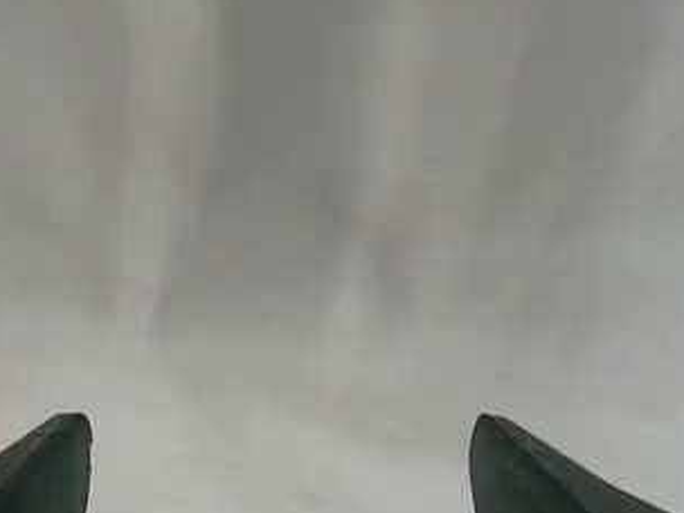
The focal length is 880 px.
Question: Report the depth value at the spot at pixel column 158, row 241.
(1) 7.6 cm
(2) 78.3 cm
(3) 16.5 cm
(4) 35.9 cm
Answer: 3

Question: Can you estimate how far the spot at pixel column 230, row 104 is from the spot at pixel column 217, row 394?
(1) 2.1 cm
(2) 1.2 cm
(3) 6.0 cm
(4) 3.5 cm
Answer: 3

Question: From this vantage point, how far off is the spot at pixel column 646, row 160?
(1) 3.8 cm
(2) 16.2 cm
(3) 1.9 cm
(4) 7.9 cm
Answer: 2

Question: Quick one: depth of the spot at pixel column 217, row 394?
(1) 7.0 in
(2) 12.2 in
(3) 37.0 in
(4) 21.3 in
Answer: 1

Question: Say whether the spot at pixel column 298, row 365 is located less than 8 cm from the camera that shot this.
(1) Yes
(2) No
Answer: 2

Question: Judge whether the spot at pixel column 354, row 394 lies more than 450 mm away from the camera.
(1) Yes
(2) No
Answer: 2

